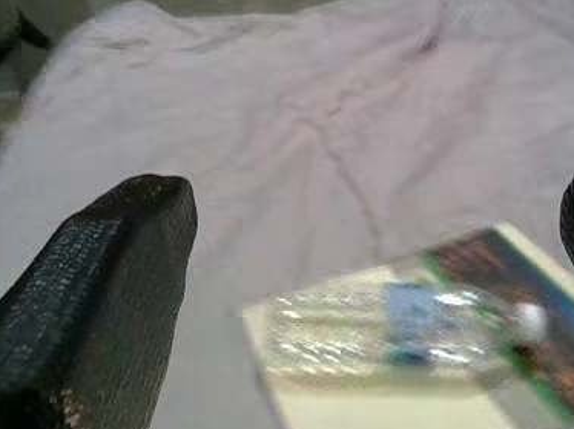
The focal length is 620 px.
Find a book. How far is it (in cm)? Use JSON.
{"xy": [442, 391], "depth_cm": 45.6}
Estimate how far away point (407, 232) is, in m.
0.613
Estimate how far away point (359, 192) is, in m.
0.674
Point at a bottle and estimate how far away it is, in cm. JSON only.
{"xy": [389, 327], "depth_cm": 48.7}
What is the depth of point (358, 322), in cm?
51.3
